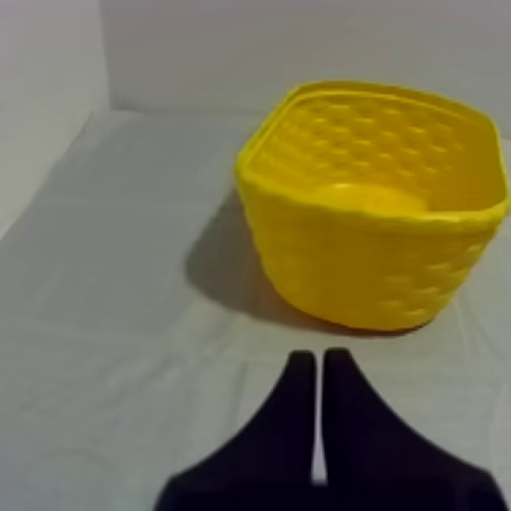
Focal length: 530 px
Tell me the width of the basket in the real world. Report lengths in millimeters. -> 172
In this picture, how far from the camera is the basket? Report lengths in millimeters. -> 542
